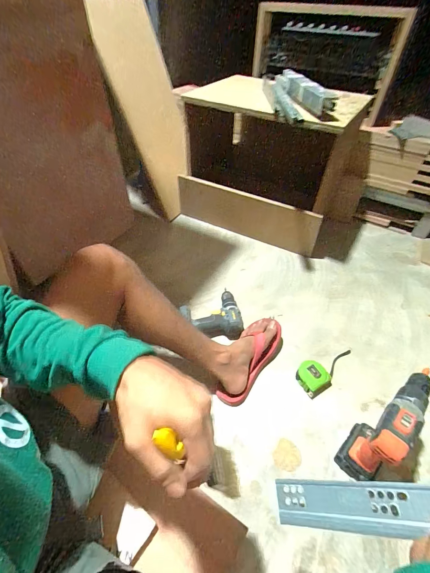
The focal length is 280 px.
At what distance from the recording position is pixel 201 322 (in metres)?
0.809

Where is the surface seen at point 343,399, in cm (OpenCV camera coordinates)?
(32.7, 28.8, 71.3)

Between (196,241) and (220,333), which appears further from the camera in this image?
(196,241)

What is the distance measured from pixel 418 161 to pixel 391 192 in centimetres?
13.6

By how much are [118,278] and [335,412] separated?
60.5cm

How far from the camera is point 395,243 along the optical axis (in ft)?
3.742

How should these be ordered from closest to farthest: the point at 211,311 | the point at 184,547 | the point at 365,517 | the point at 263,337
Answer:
the point at 365,517 < the point at 184,547 < the point at 263,337 < the point at 211,311

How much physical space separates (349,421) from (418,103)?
115.4 centimetres

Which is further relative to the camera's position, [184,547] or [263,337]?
[263,337]

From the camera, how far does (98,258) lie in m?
0.521

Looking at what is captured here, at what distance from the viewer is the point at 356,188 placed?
1.153m

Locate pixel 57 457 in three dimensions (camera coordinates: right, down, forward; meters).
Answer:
(-0.222, 0.241, 0.393)

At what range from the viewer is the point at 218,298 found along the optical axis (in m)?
0.934

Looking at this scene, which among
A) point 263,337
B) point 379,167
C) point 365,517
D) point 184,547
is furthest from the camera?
point 379,167

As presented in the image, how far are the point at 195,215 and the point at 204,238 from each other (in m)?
0.176

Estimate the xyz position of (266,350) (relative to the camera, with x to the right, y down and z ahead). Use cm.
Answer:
(14.0, 17.5, 76.0)

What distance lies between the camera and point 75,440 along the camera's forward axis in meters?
0.479

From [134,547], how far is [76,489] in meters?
0.166

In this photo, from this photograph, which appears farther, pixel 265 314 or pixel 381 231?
pixel 381 231

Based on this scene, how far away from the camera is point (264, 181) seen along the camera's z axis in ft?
3.492

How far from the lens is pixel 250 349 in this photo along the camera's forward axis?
715 millimetres

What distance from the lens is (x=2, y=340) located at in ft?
1.055

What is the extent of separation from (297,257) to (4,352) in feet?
3.259
